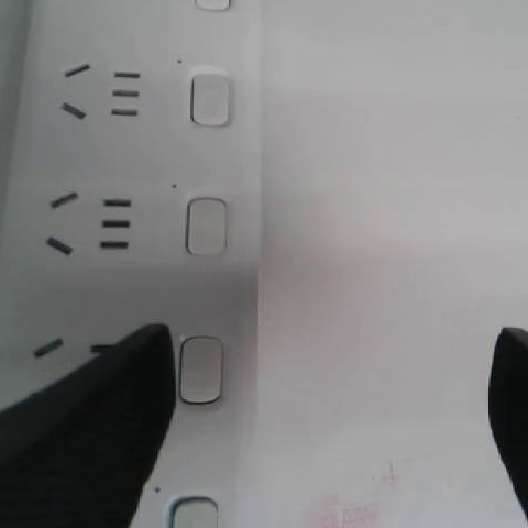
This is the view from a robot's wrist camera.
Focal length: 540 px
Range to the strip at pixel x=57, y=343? That's 0.147 m.
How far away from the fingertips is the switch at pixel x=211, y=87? 0.105 m from the fingertips.
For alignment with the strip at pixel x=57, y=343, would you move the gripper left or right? Left, I think.
